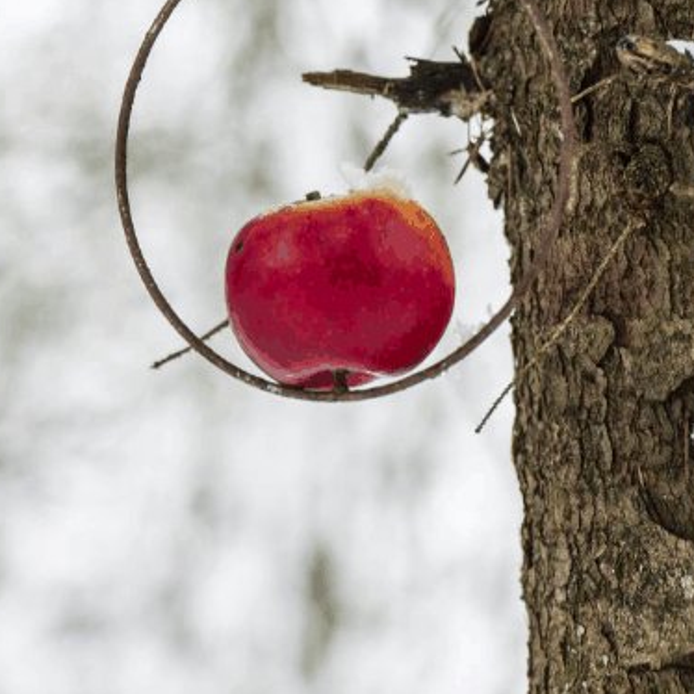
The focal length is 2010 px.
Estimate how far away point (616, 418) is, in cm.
65.4
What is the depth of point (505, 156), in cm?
69.8
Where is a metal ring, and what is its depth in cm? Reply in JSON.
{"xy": [559, 177], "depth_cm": 62.5}
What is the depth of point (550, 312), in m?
0.67
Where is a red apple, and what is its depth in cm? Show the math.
Position in the image: (340, 288)
Edge pixels: (227, 308), (451, 268)
Size in pixels = sqrt((451 - 227)^2 + (308 - 268)^2) = 228 px
Actual size: about 7.2 cm
Distance = focal length * actual size / size in pixels = 2010 * 7.2 / 228 = 63.5 cm
